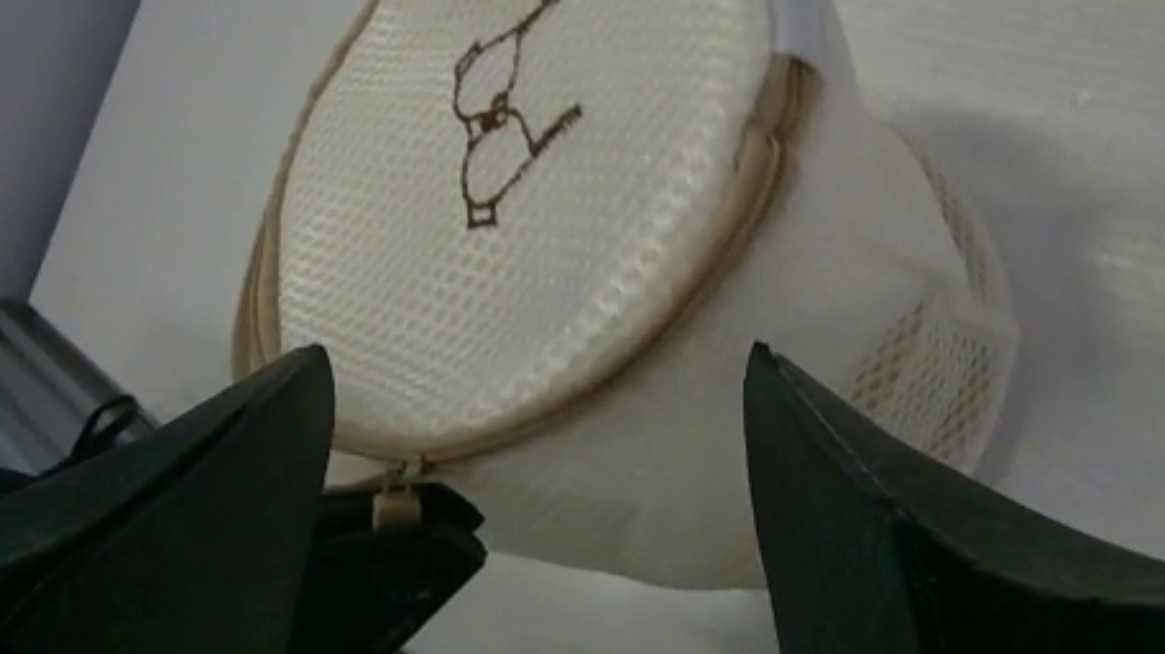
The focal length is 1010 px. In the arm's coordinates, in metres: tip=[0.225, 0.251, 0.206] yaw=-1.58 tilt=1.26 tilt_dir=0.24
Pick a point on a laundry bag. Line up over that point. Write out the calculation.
Laundry bag: pixel (591, 164)
Going straight down, the gripper lands at: (697, 410)
Gap right in the image ≈ -0.011 m
Gap up in the image ≈ 0.045 m
Image right, in the arm's axes = (cos(yaw), sin(yaw)) = (cos(-1.58), sin(-1.58)) = (-0.009, -1.000)
Image up, in the arm's axes = (-sin(yaw), cos(yaw)) = (1.000, -0.009)
Move = gap right × image right + gap up × image up = -0.011 × (-0.009, -1.000) + 0.045 × (1.000, -0.009) = (0.045, 0.011) m
Goal = tip + move = (0.225, 0.251) + (0.045, 0.011) = (0.270, 0.262) m
Length of the move = √(0.045² + 0.011²) = 0.046 m
Lined up to begin with (within 0.02 m)? 0.046 ≥ 0.02, so no
